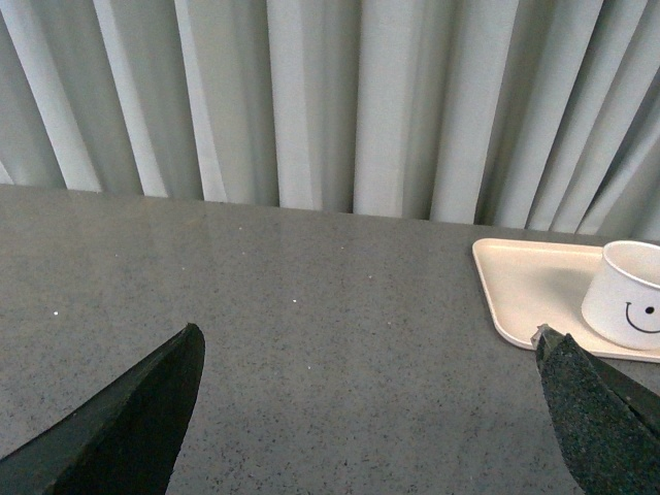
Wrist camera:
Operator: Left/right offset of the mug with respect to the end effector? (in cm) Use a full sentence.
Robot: I need to move sideways to line up with the mug, and the move is 28.7 cm right.
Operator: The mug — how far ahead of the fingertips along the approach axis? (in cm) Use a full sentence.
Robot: Projected onto the approach axis, the distance from the fingertips to the mug comes to 25.1 cm.
